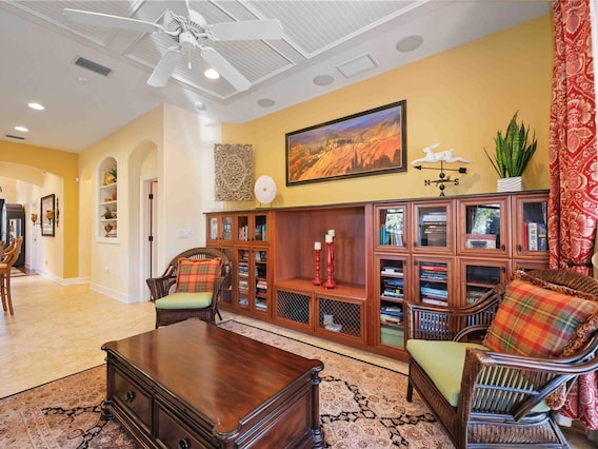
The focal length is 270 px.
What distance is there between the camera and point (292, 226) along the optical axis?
3577 millimetres

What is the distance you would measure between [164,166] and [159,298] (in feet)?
6.21

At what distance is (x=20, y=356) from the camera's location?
2.53 metres

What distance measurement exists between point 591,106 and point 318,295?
2.46m

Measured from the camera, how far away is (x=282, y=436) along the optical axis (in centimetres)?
129

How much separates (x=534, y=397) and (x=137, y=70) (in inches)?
166

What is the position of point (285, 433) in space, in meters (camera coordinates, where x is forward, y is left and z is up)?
(1.31, 0.07, -1.03)

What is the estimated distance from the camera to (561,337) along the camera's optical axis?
1266mm

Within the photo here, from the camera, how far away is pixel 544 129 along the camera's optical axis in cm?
223

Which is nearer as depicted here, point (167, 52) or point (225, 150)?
point (167, 52)

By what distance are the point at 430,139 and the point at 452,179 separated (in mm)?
478

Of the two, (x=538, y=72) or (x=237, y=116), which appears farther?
(x=237, y=116)

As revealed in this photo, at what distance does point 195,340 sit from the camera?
186cm

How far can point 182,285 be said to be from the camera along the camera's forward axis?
11.0ft

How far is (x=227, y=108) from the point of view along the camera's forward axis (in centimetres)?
392

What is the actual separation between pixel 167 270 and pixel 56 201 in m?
4.99

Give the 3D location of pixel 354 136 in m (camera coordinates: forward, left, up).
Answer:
(3.28, -0.67, 1.08)

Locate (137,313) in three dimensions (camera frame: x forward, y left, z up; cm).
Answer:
(386, 237, -130)

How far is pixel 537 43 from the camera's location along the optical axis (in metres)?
2.26

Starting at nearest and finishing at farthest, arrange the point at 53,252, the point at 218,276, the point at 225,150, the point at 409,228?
the point at 409,228 < the point at 218,276 < the point at 225,150 < the point at 53,252

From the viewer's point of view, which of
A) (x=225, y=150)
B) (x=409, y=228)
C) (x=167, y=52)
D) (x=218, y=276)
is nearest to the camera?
(x=167, y=52)

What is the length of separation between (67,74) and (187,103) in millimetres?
1326

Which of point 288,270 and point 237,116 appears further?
point 237,116
